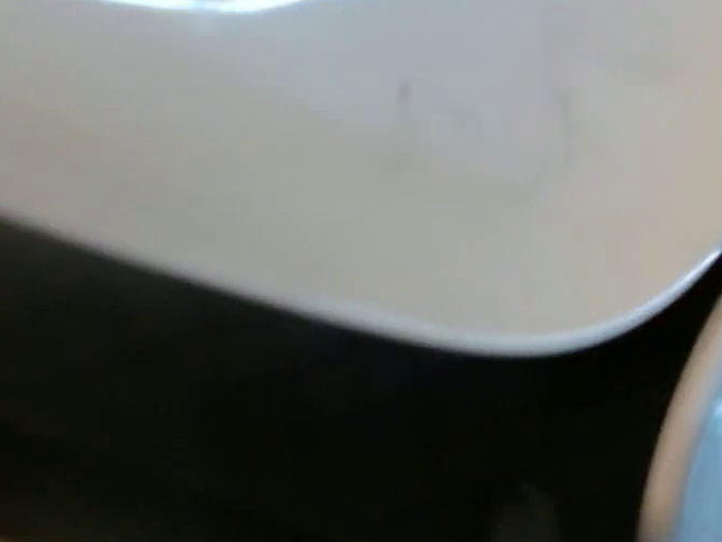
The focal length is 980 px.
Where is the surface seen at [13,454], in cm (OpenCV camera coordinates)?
(-4.6, 2.4, 12.9)

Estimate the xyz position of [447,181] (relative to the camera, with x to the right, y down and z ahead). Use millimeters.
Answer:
(11, -12, 129)

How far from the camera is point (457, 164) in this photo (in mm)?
129

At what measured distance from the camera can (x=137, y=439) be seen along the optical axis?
0.135m

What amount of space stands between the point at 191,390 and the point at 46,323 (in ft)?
0.070

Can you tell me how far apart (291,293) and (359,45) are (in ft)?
0.112

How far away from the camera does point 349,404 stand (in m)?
0.142

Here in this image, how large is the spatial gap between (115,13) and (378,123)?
35 millimetres

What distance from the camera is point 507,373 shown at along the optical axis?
149 mm

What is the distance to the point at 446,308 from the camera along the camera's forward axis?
0.122 metres

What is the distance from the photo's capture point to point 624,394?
15.6cm

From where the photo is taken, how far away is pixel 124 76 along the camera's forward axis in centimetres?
12.1

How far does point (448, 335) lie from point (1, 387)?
5.8 cm

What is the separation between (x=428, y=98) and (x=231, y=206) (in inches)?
1.20

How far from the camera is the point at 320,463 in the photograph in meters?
0.143

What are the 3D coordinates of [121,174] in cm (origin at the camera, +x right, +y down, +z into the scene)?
(-2.8, -1.1, 11.6)

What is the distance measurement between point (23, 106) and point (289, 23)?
0.112 ft

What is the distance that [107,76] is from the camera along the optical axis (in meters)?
0.120
